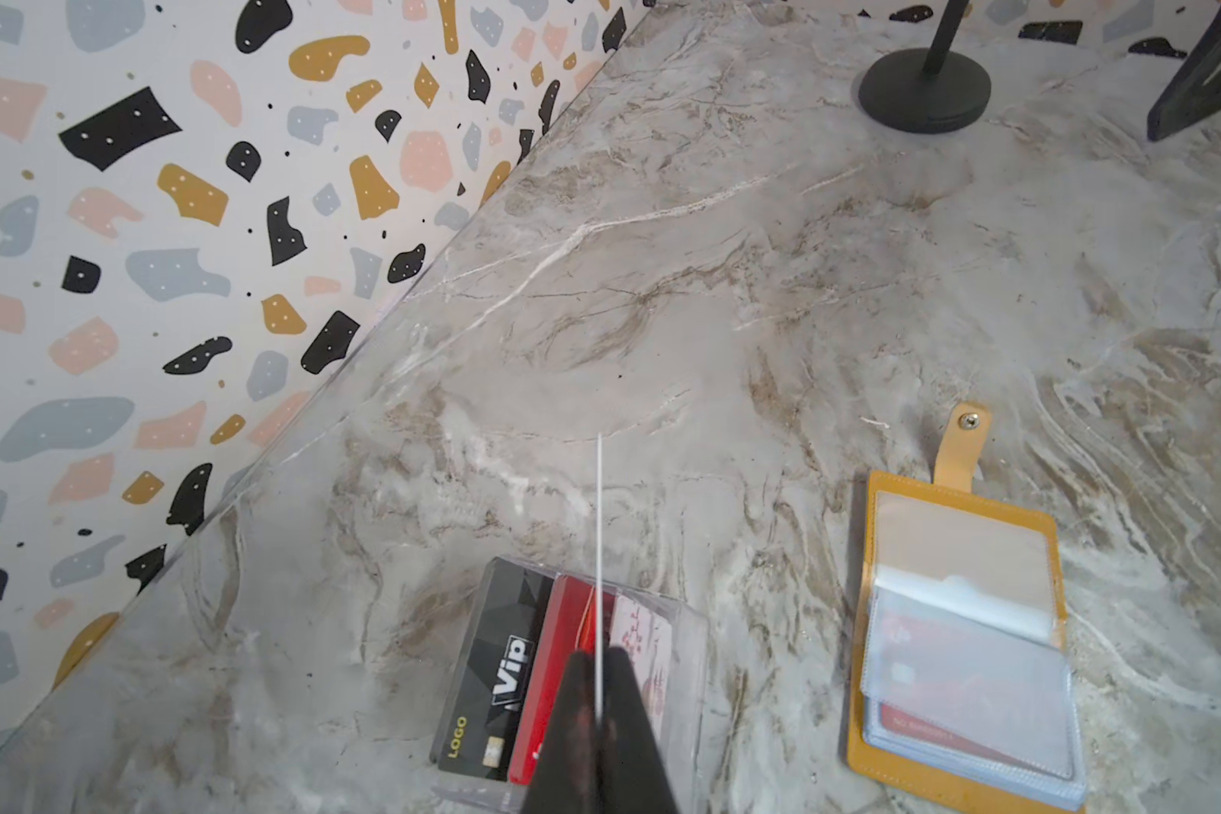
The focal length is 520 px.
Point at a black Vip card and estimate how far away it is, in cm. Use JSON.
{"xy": [470, 746], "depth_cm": 23.6}
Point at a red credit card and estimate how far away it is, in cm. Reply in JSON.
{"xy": [567, 636], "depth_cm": 26.1}
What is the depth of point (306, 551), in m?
0.359
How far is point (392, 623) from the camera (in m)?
0.328
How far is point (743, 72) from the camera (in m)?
0.570
